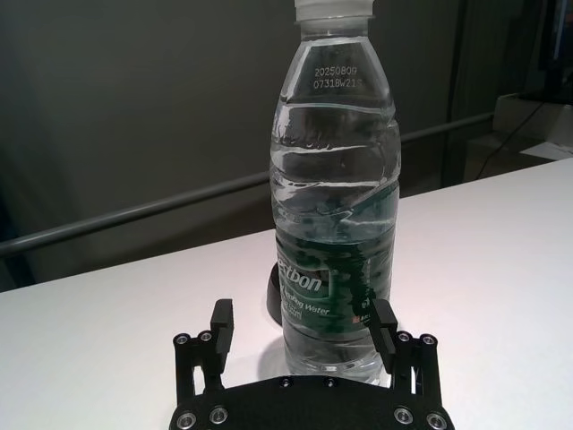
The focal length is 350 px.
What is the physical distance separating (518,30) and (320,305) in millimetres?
1182

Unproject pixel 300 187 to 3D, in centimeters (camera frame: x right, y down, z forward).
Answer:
(0.7, -1.2, 15.3)

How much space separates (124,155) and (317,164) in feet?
2.32

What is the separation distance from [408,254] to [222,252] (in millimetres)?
199

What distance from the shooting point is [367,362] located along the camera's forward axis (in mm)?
198

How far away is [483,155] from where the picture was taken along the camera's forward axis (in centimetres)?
95.8

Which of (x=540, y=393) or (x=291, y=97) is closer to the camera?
(x=291, y=97)

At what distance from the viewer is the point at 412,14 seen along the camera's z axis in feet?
3.21

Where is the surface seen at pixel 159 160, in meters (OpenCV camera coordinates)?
(-0.279, -0.121, 0.788)

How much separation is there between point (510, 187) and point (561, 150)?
52.2 cm

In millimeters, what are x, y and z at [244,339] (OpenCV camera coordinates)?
(-30, 96, 271)

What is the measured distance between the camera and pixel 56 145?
0.69 m

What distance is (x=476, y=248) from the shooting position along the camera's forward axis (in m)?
0.36

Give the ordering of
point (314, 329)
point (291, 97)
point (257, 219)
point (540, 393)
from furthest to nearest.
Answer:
point (257, 219) > point (540, 393) > point (314, 329) > point (291, 97)

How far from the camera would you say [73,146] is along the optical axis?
699 millimetres

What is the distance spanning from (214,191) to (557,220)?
55.8cm

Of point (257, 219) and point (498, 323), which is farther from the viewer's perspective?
point (257, 219)

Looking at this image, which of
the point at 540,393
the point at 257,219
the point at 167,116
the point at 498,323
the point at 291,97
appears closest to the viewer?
the point at 291,97

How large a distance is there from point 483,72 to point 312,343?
1240 millimetres

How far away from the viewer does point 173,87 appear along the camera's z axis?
2.443 ft

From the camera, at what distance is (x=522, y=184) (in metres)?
0.50

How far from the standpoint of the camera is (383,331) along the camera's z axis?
15.0 centimetres

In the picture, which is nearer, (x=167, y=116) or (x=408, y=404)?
(x=408, y=404)
